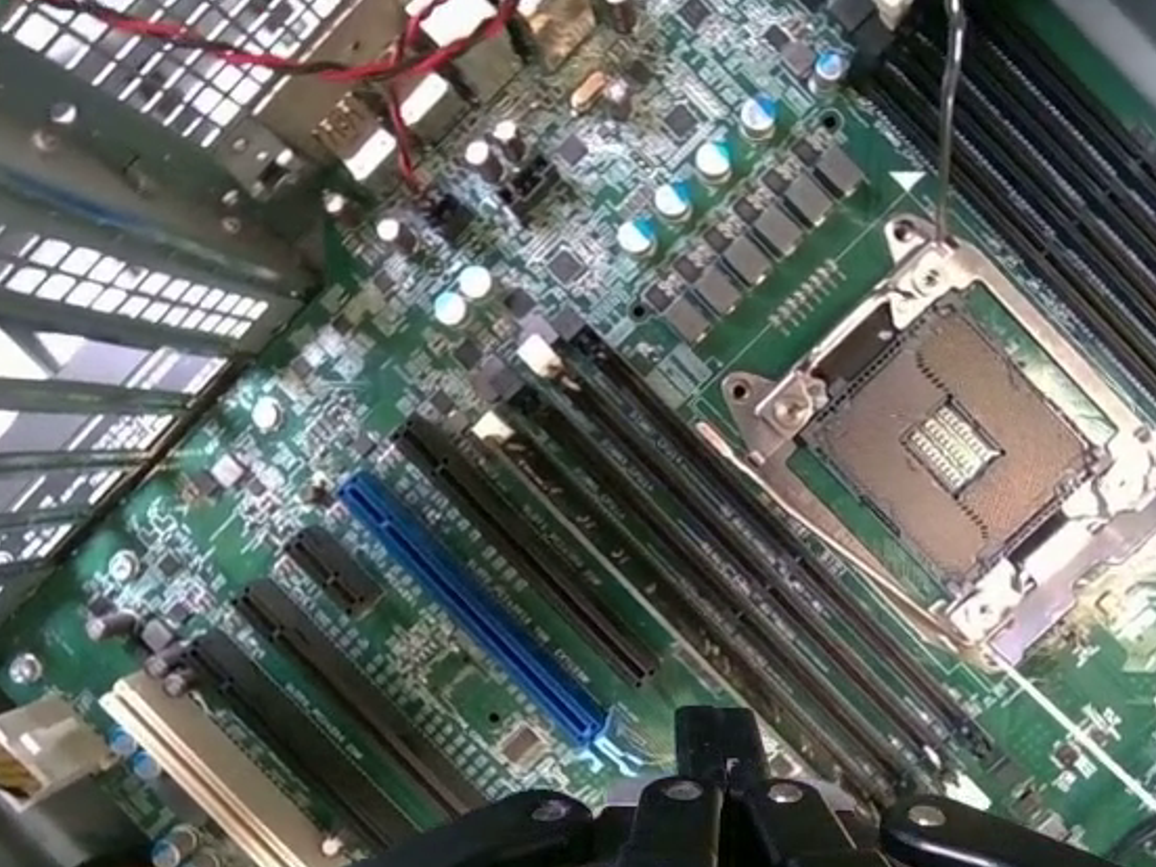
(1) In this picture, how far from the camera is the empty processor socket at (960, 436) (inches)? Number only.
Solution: 8.1
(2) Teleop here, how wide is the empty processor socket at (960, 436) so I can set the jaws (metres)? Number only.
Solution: 0.059
